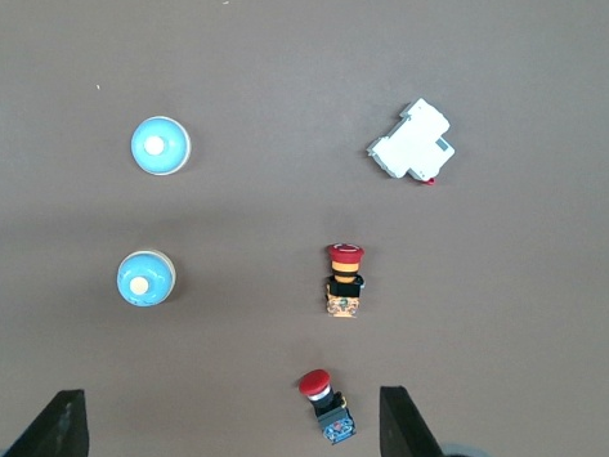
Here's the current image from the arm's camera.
(1) What is the depth value of the spot at x=421, y=335? Give it in cm. Answer in JSON.
Solution: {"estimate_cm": 59.2}
(2) What's the distance from my viewpoint to the spot at x=106, y=173? Give it in cm. Answer in JSON.
Solution: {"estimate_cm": 54.3}
(3) Estimate the distance that separates the spot at x=421, y=335 and the spot at x=271, y=146. Give it in cm. Answer in JSON.
Solution: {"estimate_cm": 27.9}
(4) How far do you reckon the spot at x=420, y=389 is from the spot at x=468, y=211? Give it in cm. Answer in JSON.
Solution: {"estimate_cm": 21.5}
(5) Distance of the spot at x=417, y=50 from camera < 100cm? Answer in JSON.
Solution: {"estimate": true}
(6) Determine the distance from the spot at x=459, y=206 to the spot at x=417, y=50. Give it in cm. Answer in JSON.
Solution: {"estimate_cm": 17.8}
